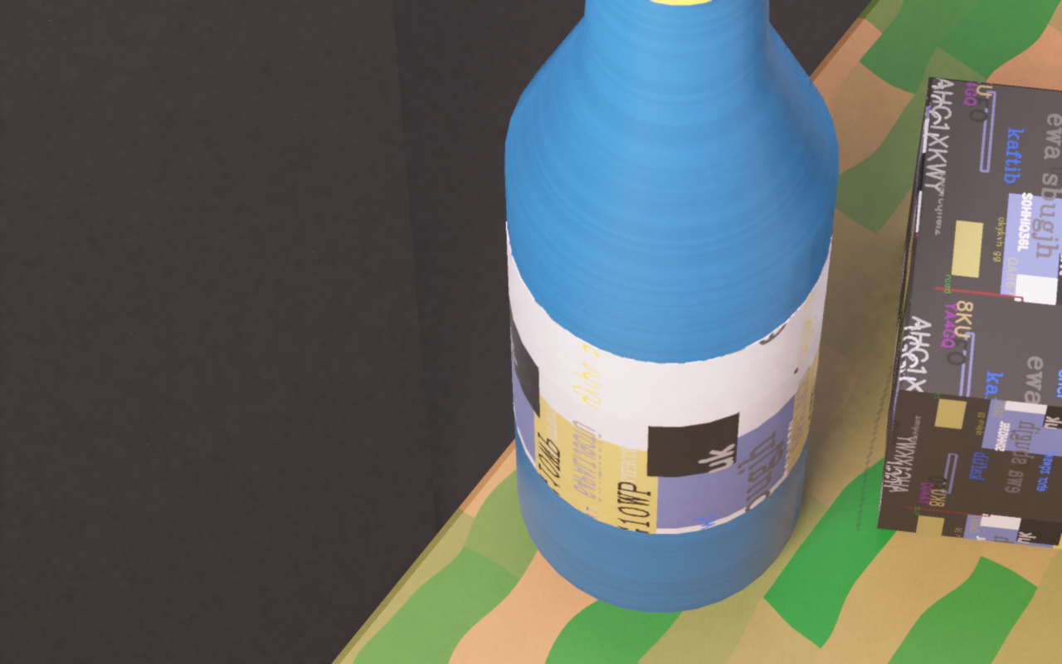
Question: At what distance from the camera does the surface at 975,389 appear (cm)? Answer in a sentence.
Answer: The picture puts the surface at 975,389 at a depth of 77.7 centimetres.

Question: At what distance from the camera does the surface at 121,31 appear (cm)? Answer in a sentence.
Answer: The picture puts the surface at 121,31 at a depth of 116.6 centimetres.

Question: At what distance from the camera does the surface at 1058,225 appear (cm)? Answer in a sentence.
Answer: The picture puts the surface at 1058,225 at a depth of 79.3 centimetres.

Question: At what distance from the camera does the surface at 526,595 appear (cm)? Answer in a sentence.
Answer: The picture puts the surface at 526,595 at a depth of 83.2 centimetres.

Question: At what distance from the camera does the surface at 852,587 appear (cm)? Answer in a sentence.
Answer: The picture puts the surface at 852,587 at a depth of 83.2 centimetres.

Question: At what distance from the camera does the surface at 387,442 appear (cm)? Answer in a sentence.
Answer: The picture puts the surface at 387,442 at a depth of 159.0 centimetres.

Question: Distance of the surface at 526,595 relative to the surface at 975,389 (cm)? Answer in a sentence.
Answer: distance from the surface at 975,389 to the surface at 526,595 is roughly 11.1 centimetres

Question: How far does the camera sit from the surface at 461,314 (cm)? Answer in a sentence.
Answer: The camera is separated from the surface at 461,314 by 178.0 centimetres.

